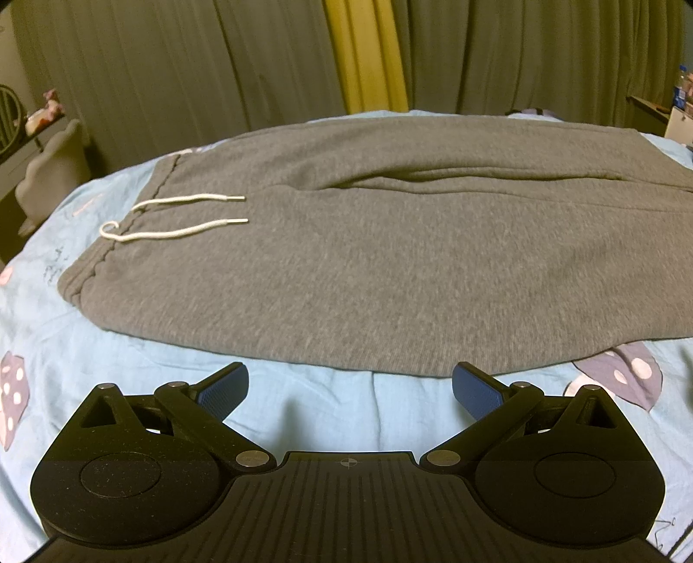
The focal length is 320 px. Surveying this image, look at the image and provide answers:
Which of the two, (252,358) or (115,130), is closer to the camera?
(252,358)

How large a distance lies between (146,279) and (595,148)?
0.616m

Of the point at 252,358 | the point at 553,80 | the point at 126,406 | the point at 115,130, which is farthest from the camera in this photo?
the point at 115,130

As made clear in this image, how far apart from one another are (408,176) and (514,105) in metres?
1.091

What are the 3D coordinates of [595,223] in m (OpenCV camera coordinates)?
(0.253, -0.062, 0.256)

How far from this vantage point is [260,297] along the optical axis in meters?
0.254

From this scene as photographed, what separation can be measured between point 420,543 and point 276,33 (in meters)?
1.318

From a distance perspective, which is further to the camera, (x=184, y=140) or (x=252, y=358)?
(x=184, y=140)

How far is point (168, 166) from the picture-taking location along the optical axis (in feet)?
1.582

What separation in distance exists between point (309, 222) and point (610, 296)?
28.3 centimetres

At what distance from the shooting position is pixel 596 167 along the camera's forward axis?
31.4 cm

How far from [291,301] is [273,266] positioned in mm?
45

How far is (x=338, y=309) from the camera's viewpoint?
24.1cm

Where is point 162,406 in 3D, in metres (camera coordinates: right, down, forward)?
(-0.053, 0.035, 0.078)

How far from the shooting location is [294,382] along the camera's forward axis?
0.719ft

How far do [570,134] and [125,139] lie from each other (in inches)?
68.90

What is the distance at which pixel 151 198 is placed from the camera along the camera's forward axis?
0.419 m

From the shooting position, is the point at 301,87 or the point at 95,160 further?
the point at 95,160

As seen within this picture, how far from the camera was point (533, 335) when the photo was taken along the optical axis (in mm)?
202

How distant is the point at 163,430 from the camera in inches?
3.23

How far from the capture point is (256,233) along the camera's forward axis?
12.38 inches

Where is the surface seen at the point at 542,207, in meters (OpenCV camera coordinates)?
(0.200, -0.078, 0.285)

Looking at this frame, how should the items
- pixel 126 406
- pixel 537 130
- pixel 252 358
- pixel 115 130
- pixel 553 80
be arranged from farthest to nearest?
pixel 115 130, pixel 553 80, pixel 537 130, pixel 252 358, pixel 126 406
